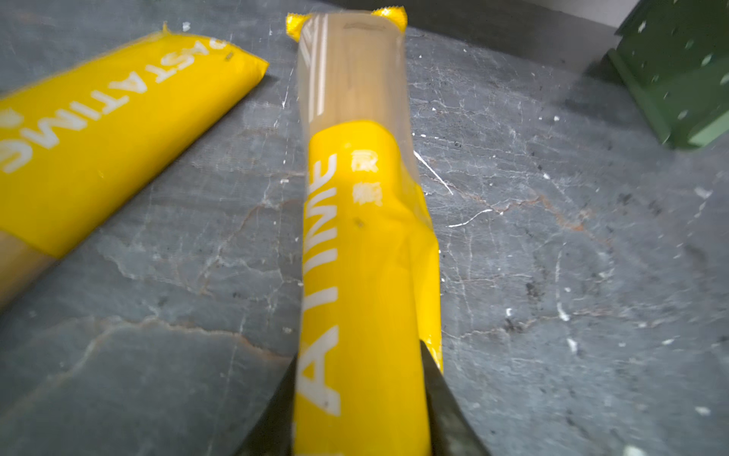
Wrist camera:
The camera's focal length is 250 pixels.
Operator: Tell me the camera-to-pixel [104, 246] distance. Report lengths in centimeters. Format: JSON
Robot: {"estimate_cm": 10.4}
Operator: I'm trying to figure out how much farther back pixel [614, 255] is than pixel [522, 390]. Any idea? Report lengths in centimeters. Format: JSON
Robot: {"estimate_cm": 3.8}
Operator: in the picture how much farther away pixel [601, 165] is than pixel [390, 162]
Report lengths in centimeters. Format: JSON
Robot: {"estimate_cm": 7.7}
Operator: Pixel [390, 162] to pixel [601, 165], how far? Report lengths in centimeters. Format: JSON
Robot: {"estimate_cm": 16.9}
